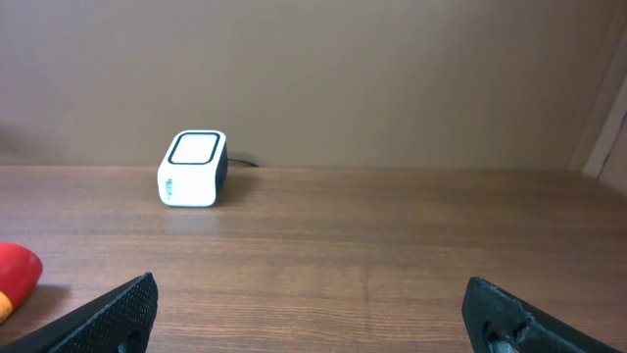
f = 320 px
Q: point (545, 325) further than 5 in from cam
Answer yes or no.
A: No.
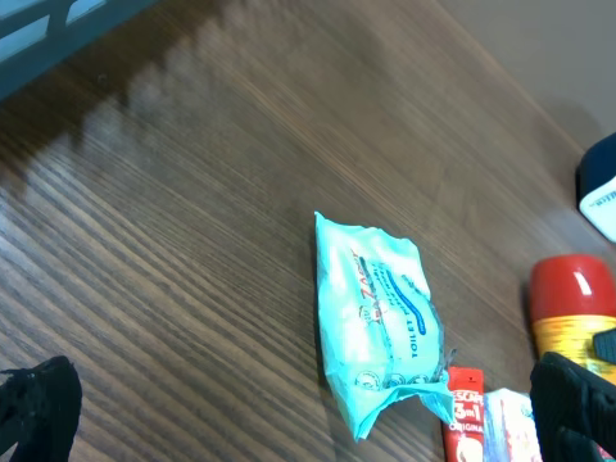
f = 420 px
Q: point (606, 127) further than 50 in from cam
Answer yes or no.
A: No.
